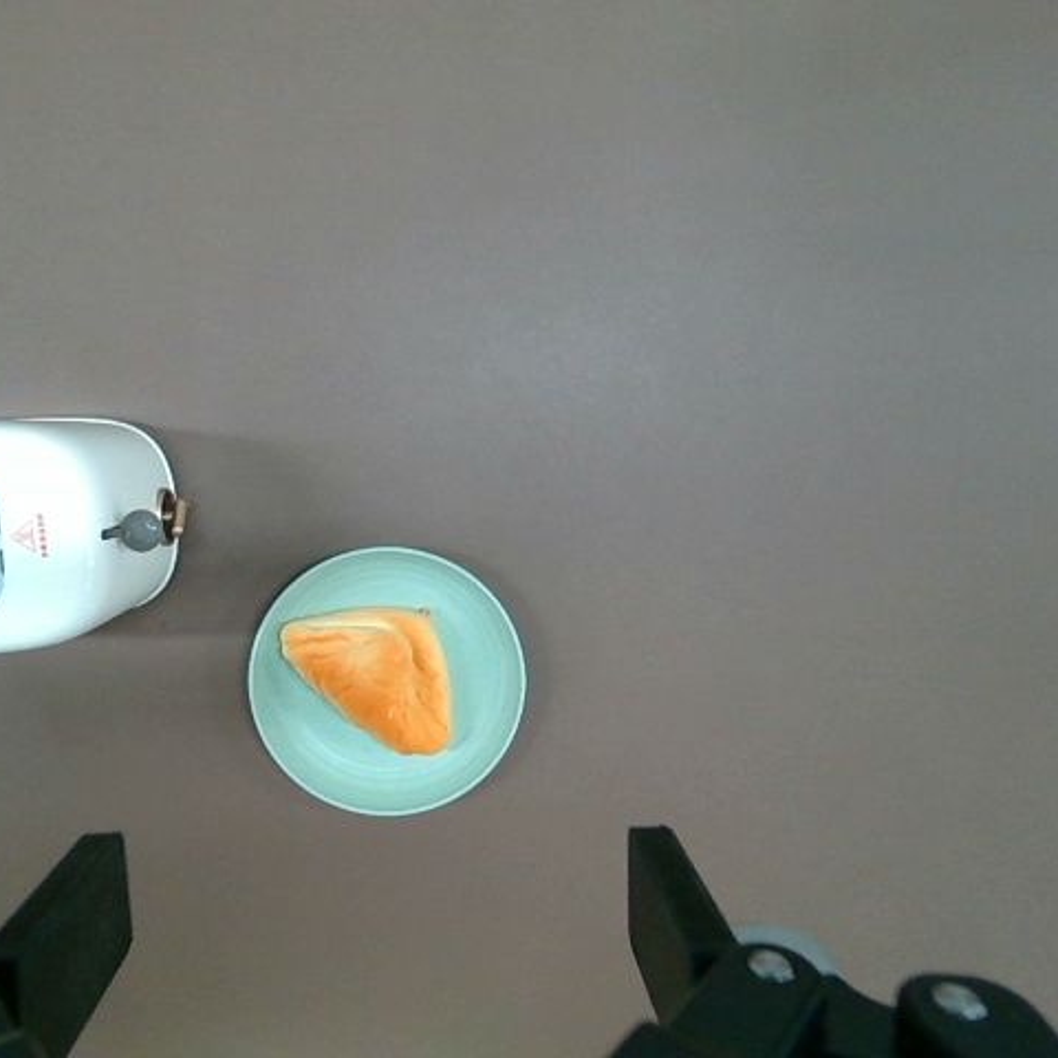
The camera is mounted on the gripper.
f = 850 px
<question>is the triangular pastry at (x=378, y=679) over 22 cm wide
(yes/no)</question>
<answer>No</answer>
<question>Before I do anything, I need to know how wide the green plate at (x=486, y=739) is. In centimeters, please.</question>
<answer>20.1 cm</answer>
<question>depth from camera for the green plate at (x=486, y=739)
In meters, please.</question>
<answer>0.628 m</answer>
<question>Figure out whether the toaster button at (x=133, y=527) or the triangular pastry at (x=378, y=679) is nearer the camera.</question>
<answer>The toaster button</answer>
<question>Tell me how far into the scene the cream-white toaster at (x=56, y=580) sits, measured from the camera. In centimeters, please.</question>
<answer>46.2 cm</answer>
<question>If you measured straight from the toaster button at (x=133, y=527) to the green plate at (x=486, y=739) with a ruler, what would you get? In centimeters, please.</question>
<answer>29.6 cm</answer>
